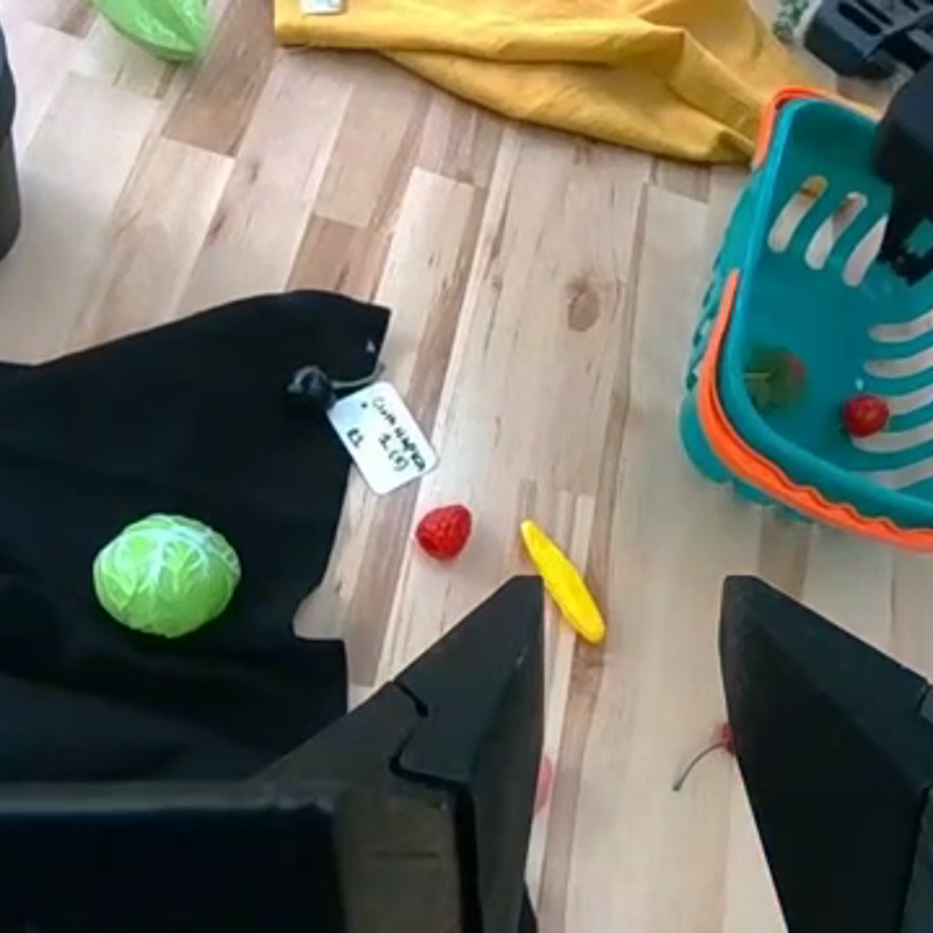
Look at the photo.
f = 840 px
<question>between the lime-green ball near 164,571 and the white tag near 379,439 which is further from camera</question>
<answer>The white tag.</answer>
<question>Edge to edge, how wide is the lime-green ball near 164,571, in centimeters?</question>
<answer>4.8 centimeters.</answer>
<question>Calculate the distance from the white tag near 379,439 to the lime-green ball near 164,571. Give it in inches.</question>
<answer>4.8 inches.</answer>
